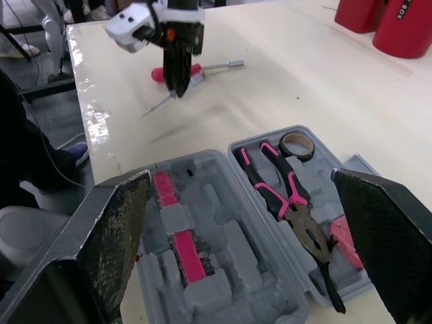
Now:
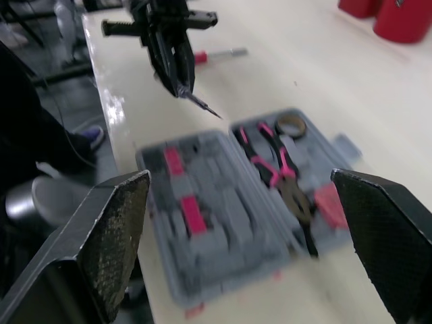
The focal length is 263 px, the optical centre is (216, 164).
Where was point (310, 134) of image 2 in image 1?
[320, 155]
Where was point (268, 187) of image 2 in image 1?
[277, 220]
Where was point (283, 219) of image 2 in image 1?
[297, 259]
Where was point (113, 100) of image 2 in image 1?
[96, 117]
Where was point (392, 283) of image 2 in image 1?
on the gripper
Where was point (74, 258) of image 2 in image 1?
on the gripper
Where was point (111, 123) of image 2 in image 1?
[93, 143]
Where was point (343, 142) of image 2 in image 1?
[357, 162]
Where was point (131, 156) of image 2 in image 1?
hidden
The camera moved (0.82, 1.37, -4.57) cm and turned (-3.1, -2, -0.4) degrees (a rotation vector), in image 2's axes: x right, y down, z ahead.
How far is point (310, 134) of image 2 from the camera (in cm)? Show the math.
Same point in image 1: (320, 155)
Lens distortion: small
Without the rotation = (320, 155) rotated by (3.1, 2, 0.4) degrees = (331, 141)
Disparity in x = 331 - 310 = 21 px
Pixels from centre = 331 - 216 = 115 px
Depth = (focal length · move right - pixels from centre · move ahead) / disparity = (263 · 0.82 - 115 · (-4.57)) / 21 = (215.66 - (-525.55)) / 21 = 741.21 / 21 = 35.3 cm
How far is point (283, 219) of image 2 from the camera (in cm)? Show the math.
Same point in image 1: (297, 259)
Lens distortion: small
Without the rotation = (297, 259) rotated by (3.1, 2, 0.4) degrees = (305, 245)
Disparity in y = 245 - 219 = 26 px
Pixels from centre = 245 - 164 = 81 px
Depth = (focal length · move down - pixels from centre · move ahead) / disparity = (263 · 1.37 - 81 · (-4.57)) / 26 = (360.31 - (-370.17)) / 26 = 730.48 / 26 = 28.1 cm
